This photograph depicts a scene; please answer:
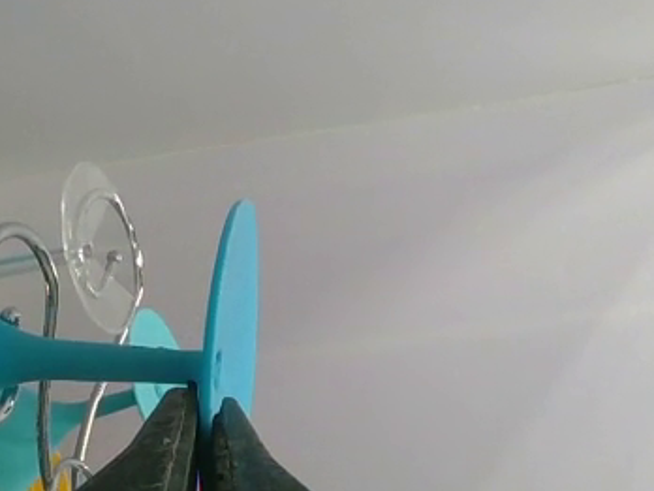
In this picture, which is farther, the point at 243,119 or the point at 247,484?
the point at 243,119

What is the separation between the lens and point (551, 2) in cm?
57.2

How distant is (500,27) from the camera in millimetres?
607

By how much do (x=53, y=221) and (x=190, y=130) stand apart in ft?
0.740

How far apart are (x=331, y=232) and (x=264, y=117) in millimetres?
161

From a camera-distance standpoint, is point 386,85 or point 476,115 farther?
point 476,115

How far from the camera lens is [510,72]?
739 millimetres

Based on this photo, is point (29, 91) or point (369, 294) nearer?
point (29, 91)

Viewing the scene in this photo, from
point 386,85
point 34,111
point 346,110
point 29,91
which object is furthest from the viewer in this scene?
point 346,110

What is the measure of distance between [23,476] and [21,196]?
600 mm

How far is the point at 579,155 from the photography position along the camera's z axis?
2.783ft

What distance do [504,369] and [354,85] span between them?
0.348 metres

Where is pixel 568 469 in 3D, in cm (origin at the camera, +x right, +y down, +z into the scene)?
(25.4, 23.9, 81.3)

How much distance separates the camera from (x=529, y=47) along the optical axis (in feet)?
2.205

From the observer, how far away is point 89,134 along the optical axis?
2.264 ft

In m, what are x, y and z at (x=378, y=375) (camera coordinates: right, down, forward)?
(0.055, 0.144, 0.824)

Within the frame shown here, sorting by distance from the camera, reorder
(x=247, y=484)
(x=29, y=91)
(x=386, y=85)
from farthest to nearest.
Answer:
(x=386, y=85) > (x=29, y=91) > (x=247, y=484)

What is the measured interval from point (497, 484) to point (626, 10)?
480 mm

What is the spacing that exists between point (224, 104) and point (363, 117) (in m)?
0.194

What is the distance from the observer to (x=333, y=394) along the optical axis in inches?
32.39

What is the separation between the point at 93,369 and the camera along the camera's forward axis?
0.139 metres

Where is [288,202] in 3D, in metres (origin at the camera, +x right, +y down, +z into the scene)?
(-0.046, -0.048, 0.846)

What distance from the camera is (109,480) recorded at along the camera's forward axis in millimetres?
88
